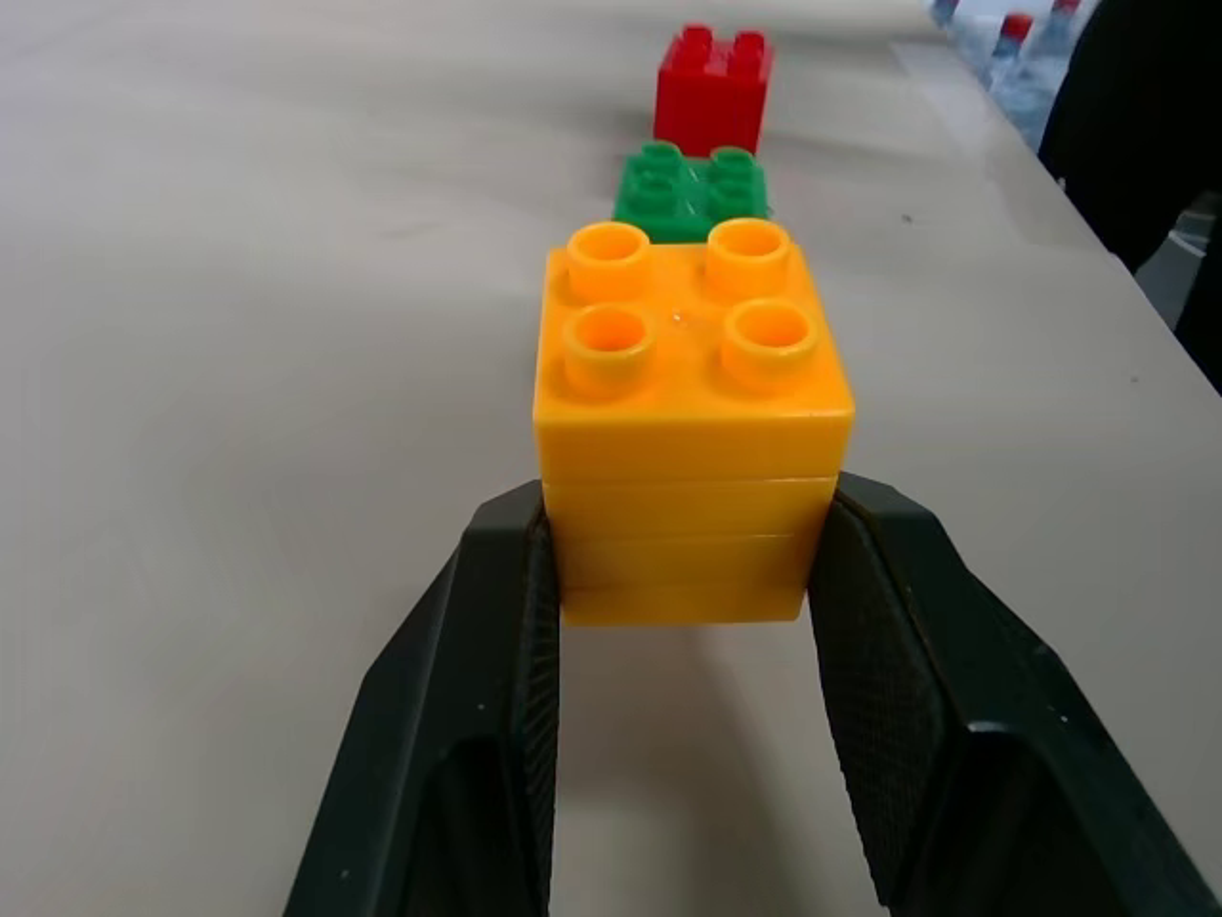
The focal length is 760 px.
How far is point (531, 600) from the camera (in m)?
0.07
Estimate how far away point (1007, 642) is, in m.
0.06
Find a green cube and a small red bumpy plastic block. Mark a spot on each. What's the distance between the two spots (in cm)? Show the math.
Green cube: at (673, 195), depth ≈ 16.4 cm
Small red bumpy plastic block: at (711, 81), depth ≈ 21.8 cm
Difference across the image ≈ 5.5 cm
Depth difference = 21.8 − 16.4 = 5.4 cm
Straight-line distance = √(difference across the image² + depth difference²) = √(5.5² + 5.4²) = 7.7 cm
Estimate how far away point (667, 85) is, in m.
0.22
